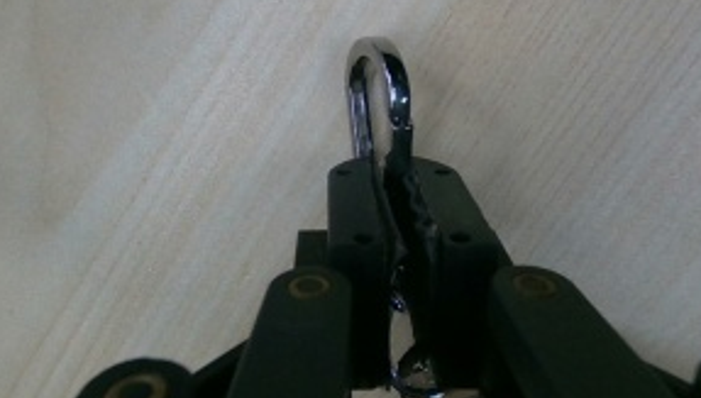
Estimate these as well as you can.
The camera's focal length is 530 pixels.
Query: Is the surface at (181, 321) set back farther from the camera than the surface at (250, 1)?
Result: yep
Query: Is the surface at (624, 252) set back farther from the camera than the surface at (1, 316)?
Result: nope
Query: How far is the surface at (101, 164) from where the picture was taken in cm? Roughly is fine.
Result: 12 cm or so.
